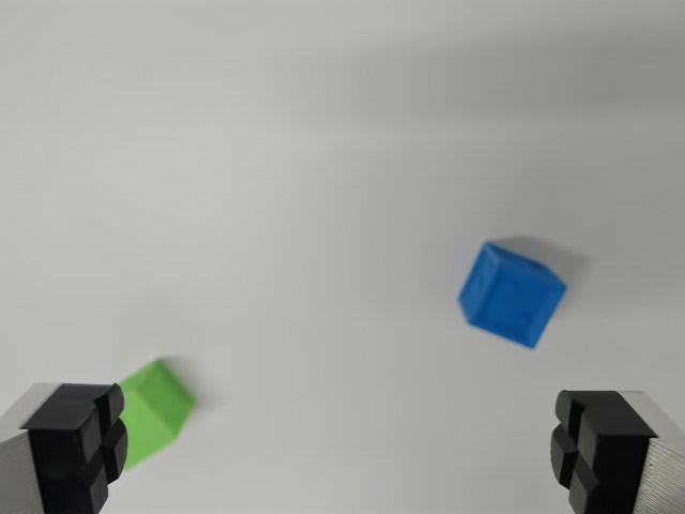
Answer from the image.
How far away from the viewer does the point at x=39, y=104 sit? approx. 43 centimeters
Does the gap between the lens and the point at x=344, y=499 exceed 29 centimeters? yes
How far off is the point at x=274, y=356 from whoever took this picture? approx. 48 centimeters
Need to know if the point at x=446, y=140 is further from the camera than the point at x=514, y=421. no
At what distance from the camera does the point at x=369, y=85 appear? approx. 42 centimeters
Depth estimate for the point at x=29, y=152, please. approx. 44 centimeters
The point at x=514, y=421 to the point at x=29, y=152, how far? approx. 47 centimeters
